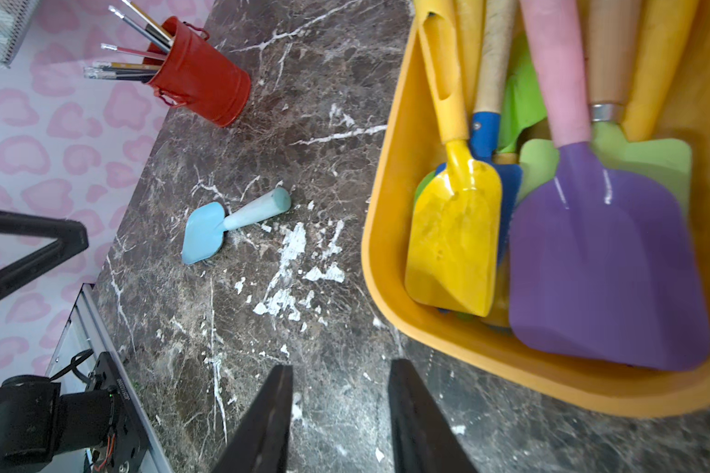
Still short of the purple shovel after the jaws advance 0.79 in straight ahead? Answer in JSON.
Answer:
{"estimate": true}
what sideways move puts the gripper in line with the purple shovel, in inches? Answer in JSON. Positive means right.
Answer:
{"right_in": 5.0}
